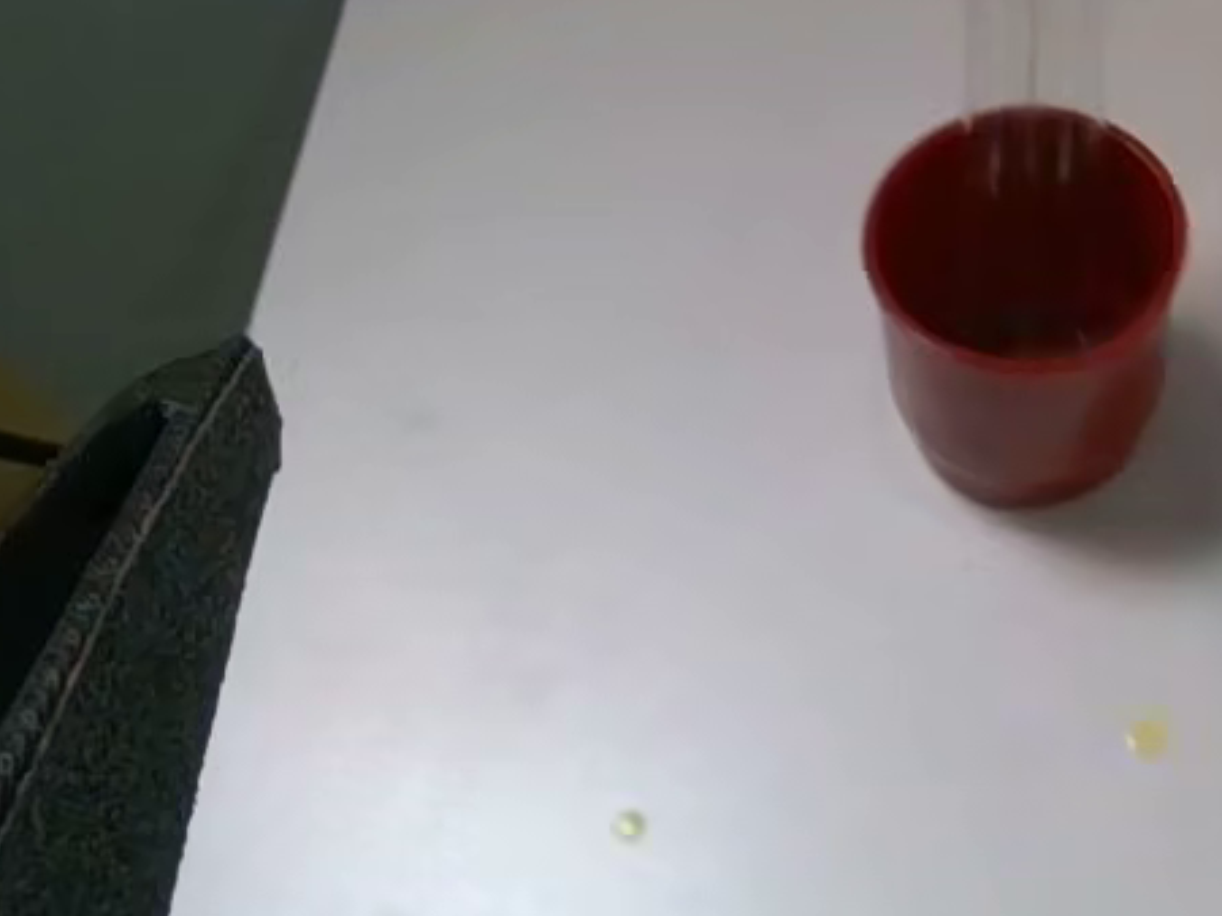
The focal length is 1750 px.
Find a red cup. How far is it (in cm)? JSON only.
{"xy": [1025, 226], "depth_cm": 50.0}
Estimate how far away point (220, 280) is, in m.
1.007
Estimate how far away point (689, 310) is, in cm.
55.8
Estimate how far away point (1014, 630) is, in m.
0.491
